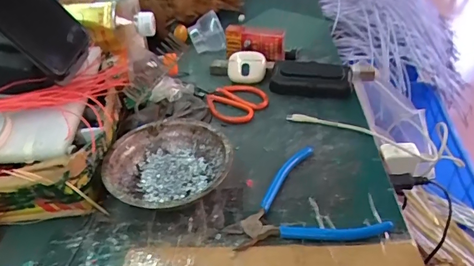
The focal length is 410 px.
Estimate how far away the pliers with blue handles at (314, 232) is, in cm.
38.7
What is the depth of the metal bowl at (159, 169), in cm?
42.5
